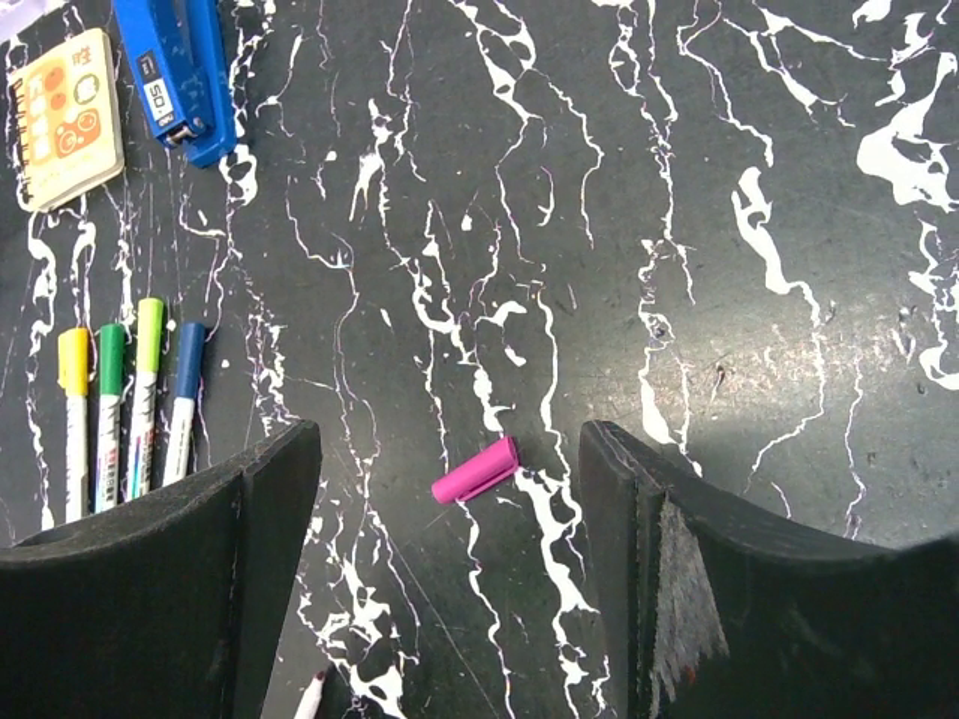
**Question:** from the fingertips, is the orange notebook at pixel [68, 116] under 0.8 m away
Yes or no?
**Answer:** yes

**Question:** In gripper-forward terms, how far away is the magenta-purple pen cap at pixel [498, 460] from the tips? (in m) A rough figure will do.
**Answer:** 0.04

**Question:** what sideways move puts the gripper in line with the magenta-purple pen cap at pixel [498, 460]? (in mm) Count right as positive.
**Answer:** +16

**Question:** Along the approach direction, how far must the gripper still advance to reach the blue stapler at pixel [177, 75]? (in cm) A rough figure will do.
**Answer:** 24

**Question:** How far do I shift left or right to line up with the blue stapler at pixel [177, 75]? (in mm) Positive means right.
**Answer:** -150

